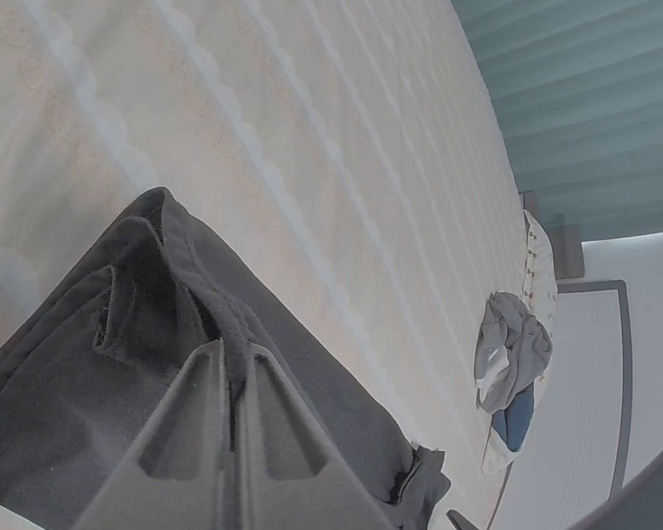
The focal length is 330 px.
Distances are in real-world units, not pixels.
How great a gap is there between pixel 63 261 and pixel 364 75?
1.092 feet

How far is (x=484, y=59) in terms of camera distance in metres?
1.26

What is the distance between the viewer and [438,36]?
0.62m

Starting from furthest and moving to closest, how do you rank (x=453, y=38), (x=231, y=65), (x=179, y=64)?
(x=453, y=38) > (x=231, y=65) > (x=179, y=64)

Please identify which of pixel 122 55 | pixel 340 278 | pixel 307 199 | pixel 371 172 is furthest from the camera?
pixel 371 172

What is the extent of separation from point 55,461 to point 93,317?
7.0cm

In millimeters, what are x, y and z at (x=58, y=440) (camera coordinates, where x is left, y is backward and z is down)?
(108, -109, 86)

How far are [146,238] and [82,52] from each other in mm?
102

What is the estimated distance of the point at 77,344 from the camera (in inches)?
4.52

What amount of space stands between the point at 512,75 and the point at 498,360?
121.8 centimetres

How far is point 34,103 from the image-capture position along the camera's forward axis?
94 millimetres

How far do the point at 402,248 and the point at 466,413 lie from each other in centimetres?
43.8

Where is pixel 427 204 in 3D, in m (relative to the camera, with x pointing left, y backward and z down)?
(-0.127, -0.442, -0.074)

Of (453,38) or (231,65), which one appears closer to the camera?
(231,65)

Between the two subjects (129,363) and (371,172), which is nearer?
(129,363)

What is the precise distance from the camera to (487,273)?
736 millimetres

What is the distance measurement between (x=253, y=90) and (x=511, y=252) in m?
1.05

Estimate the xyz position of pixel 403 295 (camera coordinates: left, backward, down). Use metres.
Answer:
(-0.078, -0.376, 0.034)

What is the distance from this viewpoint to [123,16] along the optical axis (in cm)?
12.1

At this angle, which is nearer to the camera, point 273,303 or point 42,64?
point 42,64

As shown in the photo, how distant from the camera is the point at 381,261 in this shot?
1.101 ft

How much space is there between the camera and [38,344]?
10.3 cm

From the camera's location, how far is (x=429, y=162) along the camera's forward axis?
458mm
